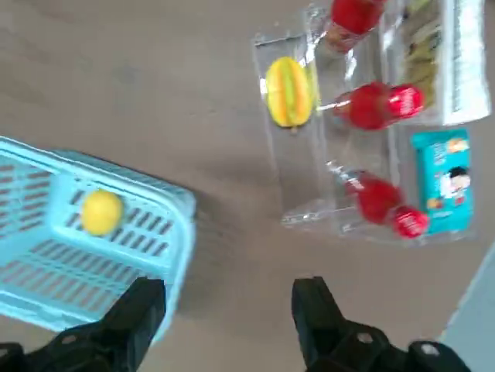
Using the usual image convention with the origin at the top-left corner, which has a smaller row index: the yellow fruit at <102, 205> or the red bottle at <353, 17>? The red bottle
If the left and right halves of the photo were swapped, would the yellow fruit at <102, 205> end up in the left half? No
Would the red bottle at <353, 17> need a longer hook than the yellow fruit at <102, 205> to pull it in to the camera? No
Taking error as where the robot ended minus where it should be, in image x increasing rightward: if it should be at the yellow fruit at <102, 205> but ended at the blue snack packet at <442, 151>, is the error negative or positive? Positive
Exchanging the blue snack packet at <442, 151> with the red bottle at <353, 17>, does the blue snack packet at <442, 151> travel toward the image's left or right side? Left
